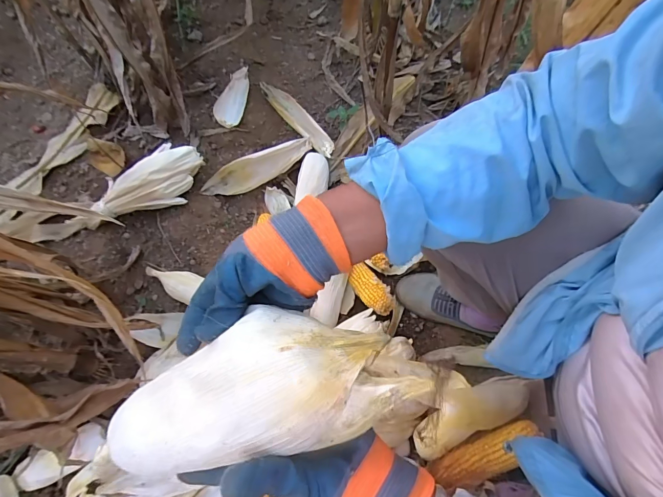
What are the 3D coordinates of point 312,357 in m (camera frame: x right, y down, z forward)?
(-0.013, 0.073, 0.234)

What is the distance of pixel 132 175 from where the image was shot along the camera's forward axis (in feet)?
2.236

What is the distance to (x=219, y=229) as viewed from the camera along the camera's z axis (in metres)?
0.750

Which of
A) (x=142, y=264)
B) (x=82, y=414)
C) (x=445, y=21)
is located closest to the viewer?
(x=82, y=414)

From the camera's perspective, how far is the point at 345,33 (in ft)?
3.241

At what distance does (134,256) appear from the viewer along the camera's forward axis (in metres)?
0.699

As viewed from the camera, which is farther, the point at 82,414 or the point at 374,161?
the point at 82,414

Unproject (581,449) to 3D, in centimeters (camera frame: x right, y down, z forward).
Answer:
(24.0, 19.3, 33.2)

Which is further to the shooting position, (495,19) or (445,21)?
(445,21)

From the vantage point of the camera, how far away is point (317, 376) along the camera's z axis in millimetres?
226

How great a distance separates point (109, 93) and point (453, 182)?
89.2 centimetres

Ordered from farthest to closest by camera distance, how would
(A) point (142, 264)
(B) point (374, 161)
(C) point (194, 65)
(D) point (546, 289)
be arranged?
(C) point (194, 65) → (A) point (142, 264) → (D) point (546, 289) → (B) point (374, 161)

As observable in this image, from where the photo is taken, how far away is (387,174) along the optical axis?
0.266 metres

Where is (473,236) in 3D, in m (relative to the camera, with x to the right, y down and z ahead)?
(0.117, -0.010, 0.285)

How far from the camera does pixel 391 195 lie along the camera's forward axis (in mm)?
253

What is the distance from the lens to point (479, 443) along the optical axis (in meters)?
0.562

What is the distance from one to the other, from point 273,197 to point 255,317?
595 millimetres

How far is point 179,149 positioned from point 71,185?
0.308 metres

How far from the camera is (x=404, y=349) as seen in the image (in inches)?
24.43

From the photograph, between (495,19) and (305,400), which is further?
(495,19)

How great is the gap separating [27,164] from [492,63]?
1098mm

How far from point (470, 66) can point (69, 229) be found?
0.898 metres

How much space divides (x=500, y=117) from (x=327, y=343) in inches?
8.62
